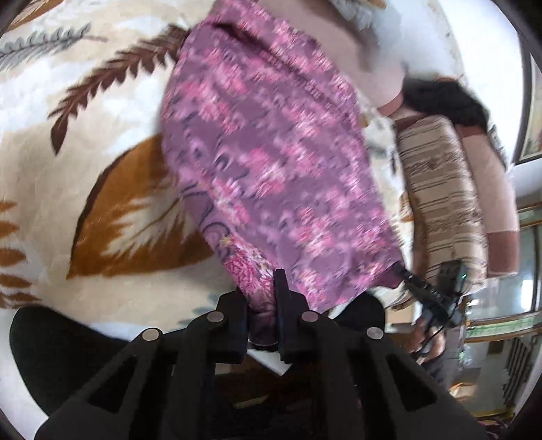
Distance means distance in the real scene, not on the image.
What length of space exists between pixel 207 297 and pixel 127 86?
0.660 ft

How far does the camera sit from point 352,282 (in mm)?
276

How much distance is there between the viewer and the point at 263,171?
0.210 meters

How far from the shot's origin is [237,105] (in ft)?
0.674

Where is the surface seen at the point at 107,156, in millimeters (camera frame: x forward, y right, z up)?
(117, -121, 48)

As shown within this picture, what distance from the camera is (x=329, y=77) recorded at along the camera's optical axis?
35.7cm

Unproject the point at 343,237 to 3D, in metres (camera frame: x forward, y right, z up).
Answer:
(0.285, 0.101, -0.024)

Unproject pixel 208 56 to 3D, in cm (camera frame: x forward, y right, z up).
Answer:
(18.0, -6.8, 18.6)

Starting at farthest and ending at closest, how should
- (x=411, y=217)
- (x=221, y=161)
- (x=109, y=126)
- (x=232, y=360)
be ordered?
(x=411, y=217) → (x=221, y=161) → (x=109, y=126) → (x=232, y=360)

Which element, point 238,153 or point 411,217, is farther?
point 411,217

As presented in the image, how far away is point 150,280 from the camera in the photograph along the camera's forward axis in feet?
0.468

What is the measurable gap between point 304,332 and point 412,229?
67.4 cm

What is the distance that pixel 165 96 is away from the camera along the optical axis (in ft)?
0.487

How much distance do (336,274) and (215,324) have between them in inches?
8.80

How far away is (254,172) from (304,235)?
89 millimetres

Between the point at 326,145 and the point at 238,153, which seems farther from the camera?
the point at 326,145

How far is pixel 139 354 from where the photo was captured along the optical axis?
4.9cm

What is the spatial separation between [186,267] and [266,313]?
9.9cm

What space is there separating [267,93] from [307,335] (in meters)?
0.271

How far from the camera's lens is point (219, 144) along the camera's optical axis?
17.9cm

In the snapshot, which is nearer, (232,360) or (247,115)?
(232,360)

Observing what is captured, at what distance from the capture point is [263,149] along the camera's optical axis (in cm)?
22.1

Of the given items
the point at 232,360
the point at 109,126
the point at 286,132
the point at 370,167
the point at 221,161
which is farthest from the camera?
the point at 370,167
